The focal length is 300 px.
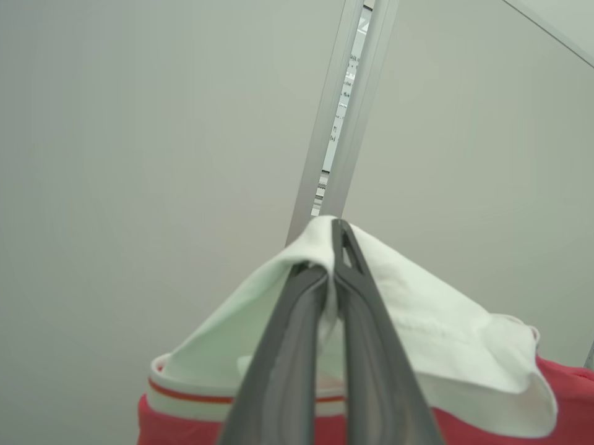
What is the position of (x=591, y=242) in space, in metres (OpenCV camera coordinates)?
(0.778, 0.055, 0.724)

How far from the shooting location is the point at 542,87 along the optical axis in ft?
1.947

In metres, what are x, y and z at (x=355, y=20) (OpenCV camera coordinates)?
(0.094, -0.325, 0.466)

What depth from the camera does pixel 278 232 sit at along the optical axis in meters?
0.488

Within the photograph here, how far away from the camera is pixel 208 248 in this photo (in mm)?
461

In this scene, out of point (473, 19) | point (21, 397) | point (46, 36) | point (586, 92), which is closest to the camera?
point (46, 36)

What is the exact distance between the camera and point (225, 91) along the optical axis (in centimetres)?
42.9

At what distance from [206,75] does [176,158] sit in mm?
123

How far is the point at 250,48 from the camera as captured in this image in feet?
1.396

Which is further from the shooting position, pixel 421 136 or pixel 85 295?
pixel 421 136

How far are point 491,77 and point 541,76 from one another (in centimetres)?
14.0

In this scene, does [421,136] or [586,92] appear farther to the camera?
[586,92]

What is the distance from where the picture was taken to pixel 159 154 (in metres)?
0.423

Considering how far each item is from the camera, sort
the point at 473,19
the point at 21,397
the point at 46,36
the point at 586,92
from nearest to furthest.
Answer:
1. the point at 46,36
2. the point at 21,397
3. the point at 473,19
4. the point at 586,92

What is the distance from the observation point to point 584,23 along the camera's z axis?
598 millimetres

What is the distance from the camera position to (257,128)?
17.73 inches

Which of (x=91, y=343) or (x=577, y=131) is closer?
(x=91, y=343)

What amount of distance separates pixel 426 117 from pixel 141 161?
0.472m

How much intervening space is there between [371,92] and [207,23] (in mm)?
270

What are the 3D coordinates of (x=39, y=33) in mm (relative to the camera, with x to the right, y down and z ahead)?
(-314, -231, 367)

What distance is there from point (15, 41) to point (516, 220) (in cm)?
90.5

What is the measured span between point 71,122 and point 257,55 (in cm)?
25.8

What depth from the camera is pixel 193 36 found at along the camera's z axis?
405 millimetres
